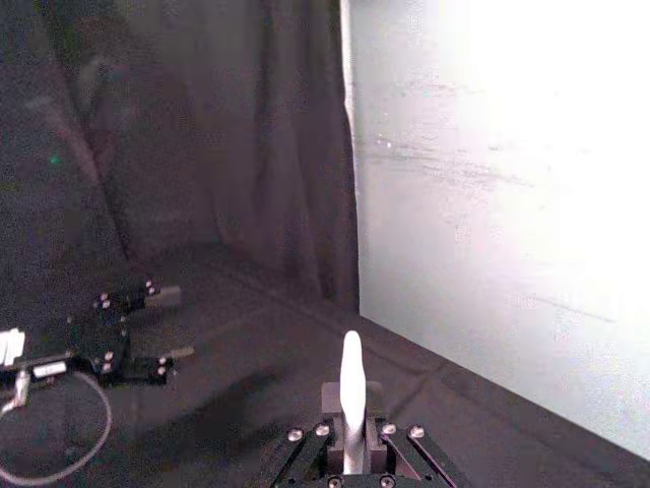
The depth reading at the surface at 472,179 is 705mm.
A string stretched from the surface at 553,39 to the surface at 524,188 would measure 217mm.
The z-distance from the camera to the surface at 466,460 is 351mm.
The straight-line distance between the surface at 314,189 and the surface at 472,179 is 341mm.
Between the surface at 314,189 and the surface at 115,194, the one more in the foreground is the surface at 115,194.
